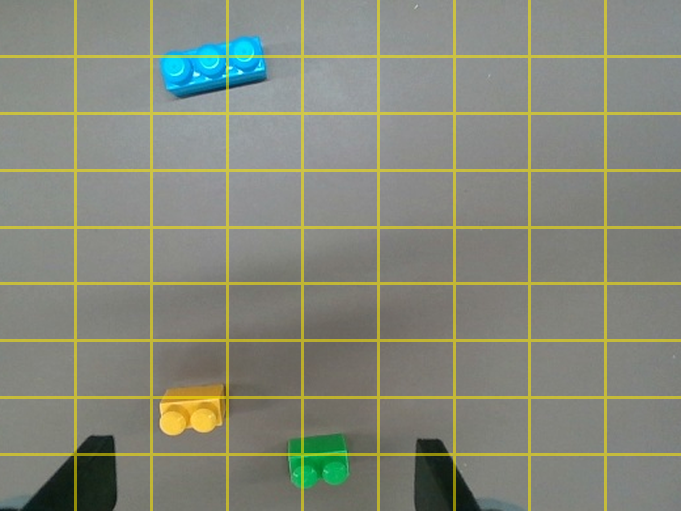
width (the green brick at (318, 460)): 0.064 m
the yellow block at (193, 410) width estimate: 0.068 m
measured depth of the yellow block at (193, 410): 0.520 m
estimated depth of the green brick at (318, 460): 0.541 m
